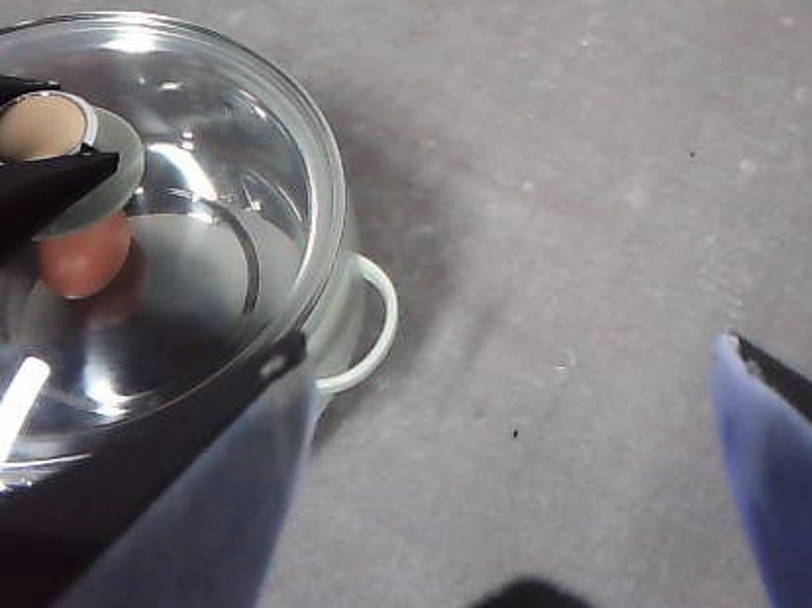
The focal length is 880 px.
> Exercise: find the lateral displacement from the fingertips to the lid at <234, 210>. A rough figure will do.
16 centimetres to the left
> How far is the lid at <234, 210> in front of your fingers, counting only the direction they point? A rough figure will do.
around 36 centimetres
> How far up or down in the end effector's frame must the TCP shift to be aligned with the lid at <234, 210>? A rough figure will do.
13 centimetres down
